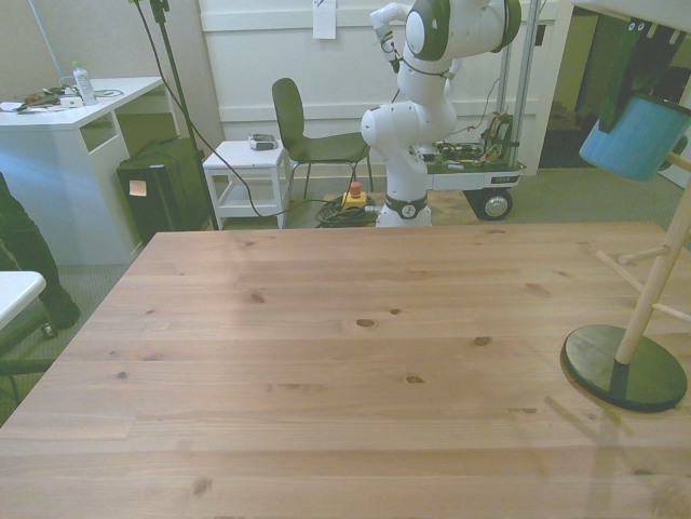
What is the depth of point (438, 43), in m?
0.74
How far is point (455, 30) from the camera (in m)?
0.73
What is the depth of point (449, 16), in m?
0.72
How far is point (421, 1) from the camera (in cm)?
72.8
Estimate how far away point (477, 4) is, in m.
0.72
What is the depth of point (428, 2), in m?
0.72
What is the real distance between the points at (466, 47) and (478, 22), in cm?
4.2
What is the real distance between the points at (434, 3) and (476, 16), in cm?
8.0
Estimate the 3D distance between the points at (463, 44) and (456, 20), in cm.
4.6
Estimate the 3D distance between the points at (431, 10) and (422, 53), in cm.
7.0
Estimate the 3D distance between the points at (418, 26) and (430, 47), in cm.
4.0
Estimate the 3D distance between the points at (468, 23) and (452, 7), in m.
0.04
